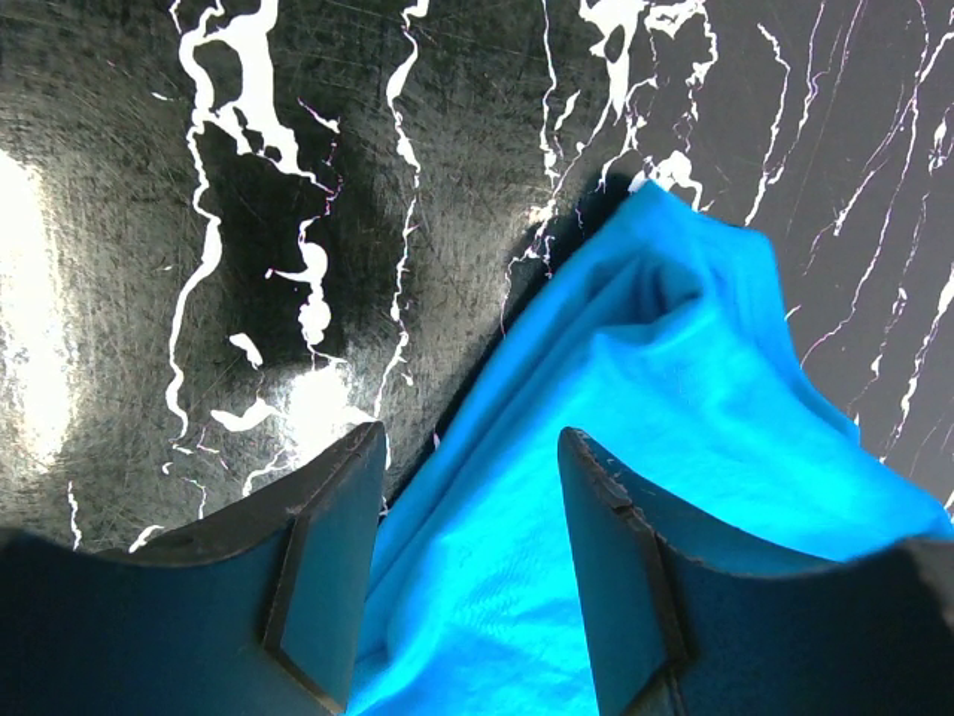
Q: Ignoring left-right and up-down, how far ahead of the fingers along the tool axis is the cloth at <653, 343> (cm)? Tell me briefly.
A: Roughly 4.6 cm ahead of the tips.
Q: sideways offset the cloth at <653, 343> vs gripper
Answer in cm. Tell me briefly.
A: Something like 5.8 cm to the right.
